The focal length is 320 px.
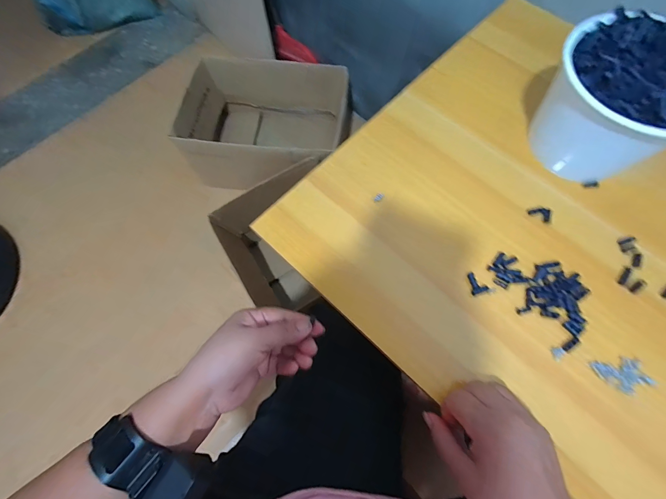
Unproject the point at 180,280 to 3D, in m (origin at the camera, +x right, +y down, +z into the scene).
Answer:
(-0.625, 0.128, 1.290)

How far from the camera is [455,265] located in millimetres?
365

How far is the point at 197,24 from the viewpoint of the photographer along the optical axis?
1242mm

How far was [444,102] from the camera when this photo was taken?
0.472m

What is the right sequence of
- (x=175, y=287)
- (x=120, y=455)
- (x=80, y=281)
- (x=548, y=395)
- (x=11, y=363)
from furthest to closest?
(x=175, y=287)
(x=80, y=281)
(x=11, y=363)
(x=548, y=395)
(x=120, y=455)

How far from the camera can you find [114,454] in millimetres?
233

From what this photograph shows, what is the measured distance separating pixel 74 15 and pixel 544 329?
166.0 cm

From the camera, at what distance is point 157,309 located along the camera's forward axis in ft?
3.914

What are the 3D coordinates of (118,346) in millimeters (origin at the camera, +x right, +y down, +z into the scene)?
(-737, 333, 1083)

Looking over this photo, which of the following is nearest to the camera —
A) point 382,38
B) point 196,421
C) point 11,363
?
point 196,421

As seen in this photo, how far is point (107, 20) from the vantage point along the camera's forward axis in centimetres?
119.8

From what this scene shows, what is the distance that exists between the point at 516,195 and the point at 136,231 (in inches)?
51.38

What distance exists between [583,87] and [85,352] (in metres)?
1.347

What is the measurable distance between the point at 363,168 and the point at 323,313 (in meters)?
0.210

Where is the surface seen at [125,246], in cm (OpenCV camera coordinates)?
(-77.7, -1.3, 118.3)

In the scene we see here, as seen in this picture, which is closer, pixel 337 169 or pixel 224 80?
pixel 337 169

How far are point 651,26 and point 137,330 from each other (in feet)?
4.650

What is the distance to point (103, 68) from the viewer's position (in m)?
1.095

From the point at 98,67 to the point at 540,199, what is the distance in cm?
139.7

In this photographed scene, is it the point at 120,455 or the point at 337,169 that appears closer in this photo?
the point at 120,455

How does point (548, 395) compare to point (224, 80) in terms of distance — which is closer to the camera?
point (548, 395)

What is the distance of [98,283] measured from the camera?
107.2 centimetres

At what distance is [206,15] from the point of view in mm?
1212
